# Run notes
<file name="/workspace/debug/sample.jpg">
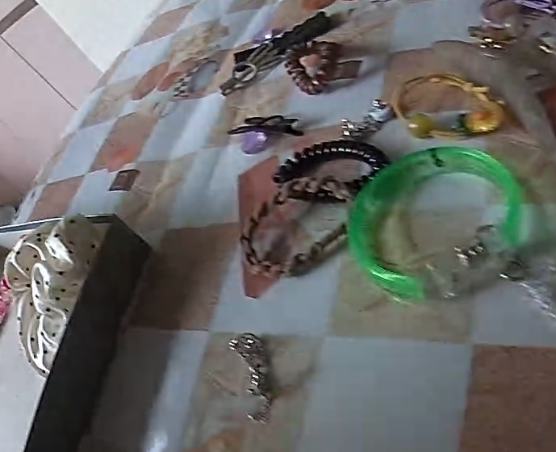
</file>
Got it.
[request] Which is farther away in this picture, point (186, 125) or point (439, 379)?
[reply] Point (186, 125)
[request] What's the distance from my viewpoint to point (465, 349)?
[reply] 17.6 centimetres
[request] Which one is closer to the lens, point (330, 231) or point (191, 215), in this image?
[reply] Point (330, 231)
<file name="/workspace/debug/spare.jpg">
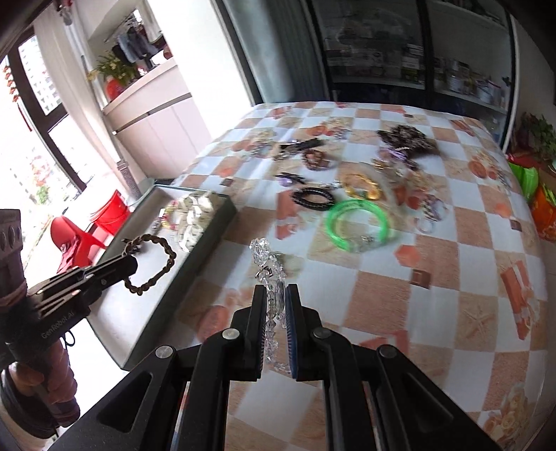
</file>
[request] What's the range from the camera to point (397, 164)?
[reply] 32.1 centimetres
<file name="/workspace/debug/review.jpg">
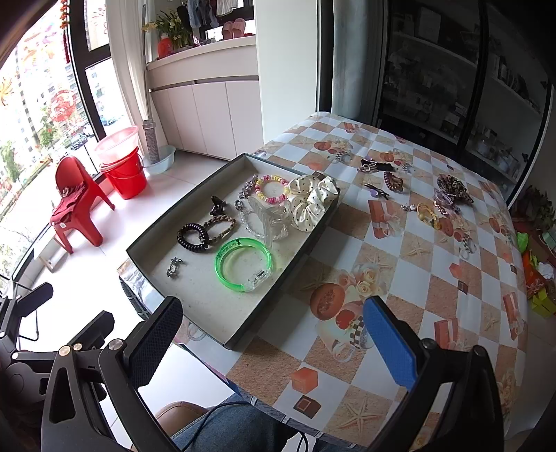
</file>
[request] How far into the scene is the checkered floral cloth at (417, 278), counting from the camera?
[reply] 26.9 centimetres
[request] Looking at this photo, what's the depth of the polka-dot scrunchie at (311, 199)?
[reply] 32.2 centimetres
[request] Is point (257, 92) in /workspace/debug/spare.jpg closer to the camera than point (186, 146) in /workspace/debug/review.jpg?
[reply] Yes
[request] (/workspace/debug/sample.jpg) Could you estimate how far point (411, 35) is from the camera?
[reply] 31.4 centimetres
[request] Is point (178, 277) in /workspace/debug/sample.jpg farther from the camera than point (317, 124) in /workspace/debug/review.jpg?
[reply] No
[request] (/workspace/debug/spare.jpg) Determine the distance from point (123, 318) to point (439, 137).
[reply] 68.9 centimetres
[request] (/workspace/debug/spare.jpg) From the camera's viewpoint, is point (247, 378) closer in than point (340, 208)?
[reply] Yes
